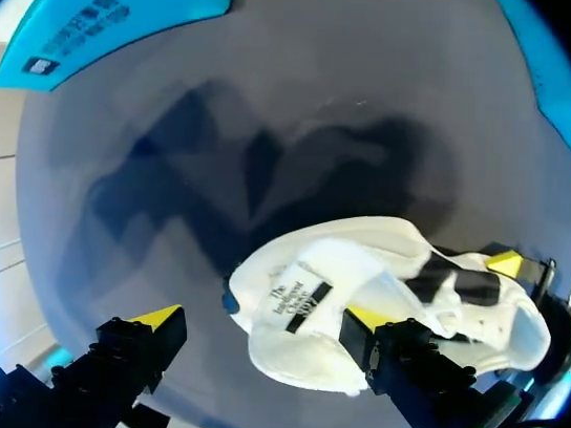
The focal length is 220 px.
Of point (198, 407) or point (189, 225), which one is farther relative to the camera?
point (198, 407)

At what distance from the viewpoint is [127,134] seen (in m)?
0.171

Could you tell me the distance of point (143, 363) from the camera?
5.1cm

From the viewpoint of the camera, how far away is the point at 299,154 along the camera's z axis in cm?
16.3

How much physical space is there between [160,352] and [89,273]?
0.266m

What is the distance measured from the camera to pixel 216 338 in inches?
7.96

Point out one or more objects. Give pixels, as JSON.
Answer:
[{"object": "tongue", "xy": [298, 299]}]

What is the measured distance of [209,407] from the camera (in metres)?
0.236

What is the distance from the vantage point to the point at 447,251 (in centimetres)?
16.5

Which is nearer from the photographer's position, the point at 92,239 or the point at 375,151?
the point at 375,151

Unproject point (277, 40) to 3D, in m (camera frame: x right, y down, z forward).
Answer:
(-0.002, -0.147, 0.145)

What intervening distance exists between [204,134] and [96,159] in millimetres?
148

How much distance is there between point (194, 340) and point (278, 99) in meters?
0.256

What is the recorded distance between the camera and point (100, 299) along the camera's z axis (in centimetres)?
21.7

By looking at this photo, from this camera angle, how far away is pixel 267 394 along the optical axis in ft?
0.704

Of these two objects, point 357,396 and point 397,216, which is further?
point 357,396

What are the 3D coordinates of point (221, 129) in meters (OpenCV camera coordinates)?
(-0.050, -0.068, 0.164)

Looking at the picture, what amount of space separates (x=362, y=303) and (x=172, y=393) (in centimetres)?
36.0
